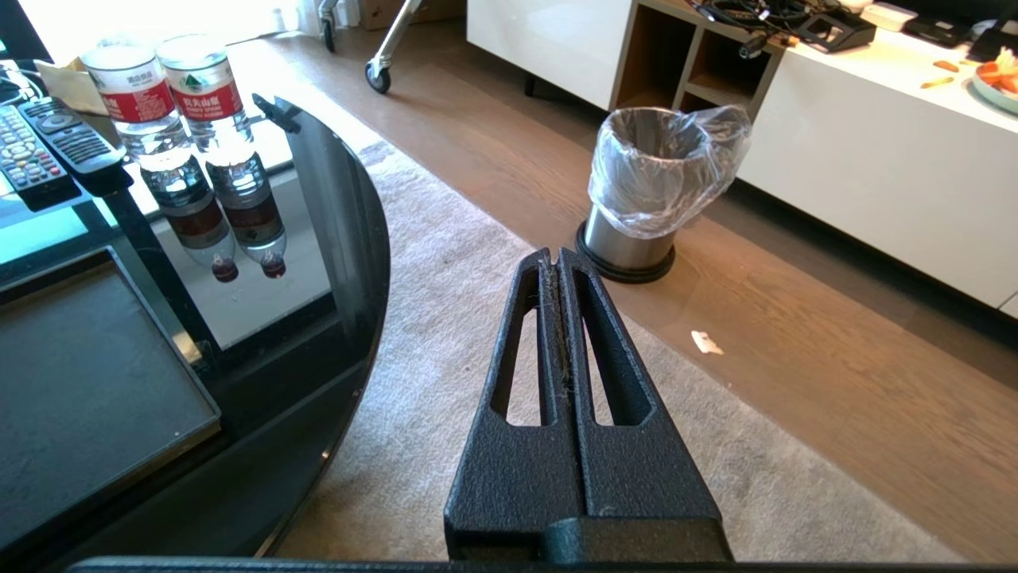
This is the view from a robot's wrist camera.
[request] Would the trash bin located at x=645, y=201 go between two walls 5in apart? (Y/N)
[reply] N
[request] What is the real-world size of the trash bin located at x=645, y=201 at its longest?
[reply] around 13.9in
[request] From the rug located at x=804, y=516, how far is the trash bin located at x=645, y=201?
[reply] around 22.9in
